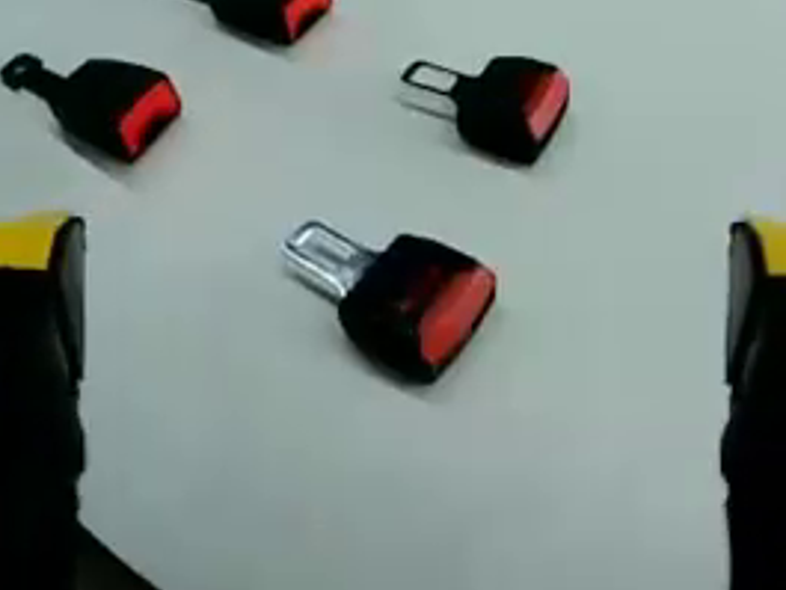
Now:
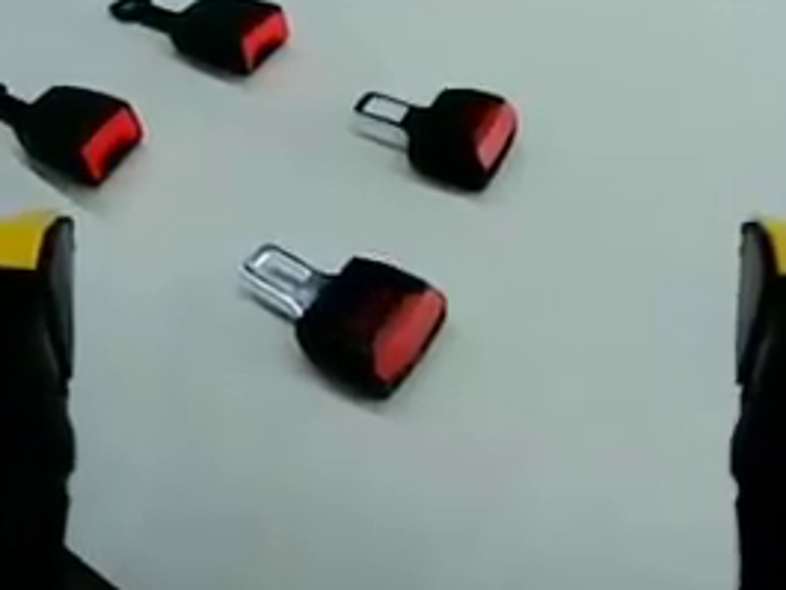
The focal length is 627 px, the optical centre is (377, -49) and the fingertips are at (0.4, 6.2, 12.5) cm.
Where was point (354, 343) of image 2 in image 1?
[399, 325]
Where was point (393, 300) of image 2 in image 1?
[441, 280]
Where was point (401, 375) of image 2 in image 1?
[449, 358]
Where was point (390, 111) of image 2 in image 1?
[438, 80]
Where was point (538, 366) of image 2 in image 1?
[589, 345]
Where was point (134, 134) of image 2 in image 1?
[173, 108]
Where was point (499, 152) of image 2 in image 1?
[551, 123]
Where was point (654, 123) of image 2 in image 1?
[705, 91]
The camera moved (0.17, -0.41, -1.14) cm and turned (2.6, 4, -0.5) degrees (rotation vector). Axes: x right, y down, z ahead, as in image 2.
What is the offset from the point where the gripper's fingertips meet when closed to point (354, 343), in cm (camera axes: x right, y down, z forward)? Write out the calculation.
Same point in image 1: (399, 325)
Lens distortion: too large to triangulate
Depth by eye ~ 20.2 cm
Right of the camera ~ -0.9 cm
Down from the camera ~ 14.8 cm
Offset = (right, down, depth) - fingertips = (-0.9, 14.8, 20.2) - (0.4, 6.2, 12.5) = (-1.3, 8.6, 7.7) cm
Between the fingers? no
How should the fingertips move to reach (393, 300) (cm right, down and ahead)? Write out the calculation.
Same point in image 1: (441, 280)
Lens distortion: too large to triangulate
Depth by eye ~ 21.9 cm
Right of the camera ~ 0.6 cm
Down from the camera ~ 13.8 cm
Offset = (right, down, depth) - fingertips = (0.6, 13.8, 21.9) - (0.4, 6.2, 12.5) = (0.2, 7.6, 9.4) cm
Between the fingers? no
